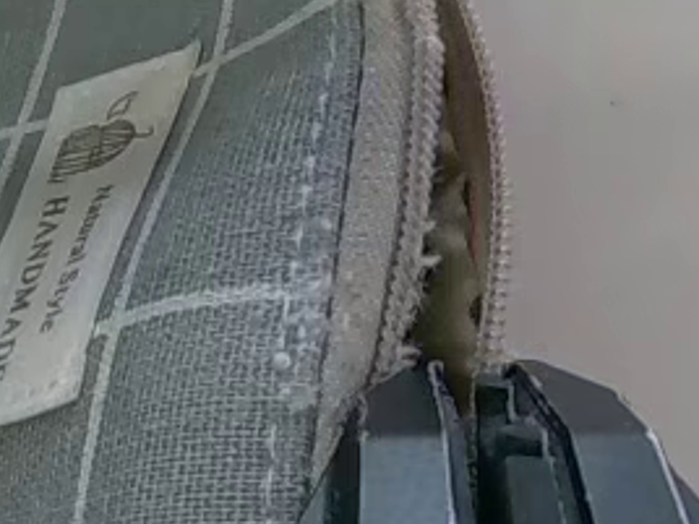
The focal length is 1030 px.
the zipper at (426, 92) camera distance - 102 mm
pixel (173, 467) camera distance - 93 mm
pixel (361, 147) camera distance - 100 mm
